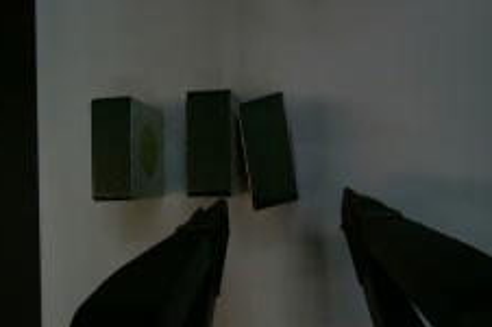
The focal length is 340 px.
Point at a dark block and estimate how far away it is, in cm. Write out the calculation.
Pixel: (266, 136)
Opposite edges: (247, 154), (290, 147)
Size in the image = √((290 − 247)² + (154 − 147)²) = 44 px
Physical size ≈ 1.9 cm
Distance from the camera = focal length × physical size / size in the image = 340 × 1.9 / 44 = 14.7 cm
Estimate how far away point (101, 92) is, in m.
0.192
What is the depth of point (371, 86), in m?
0.174
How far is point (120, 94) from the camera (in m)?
0.190
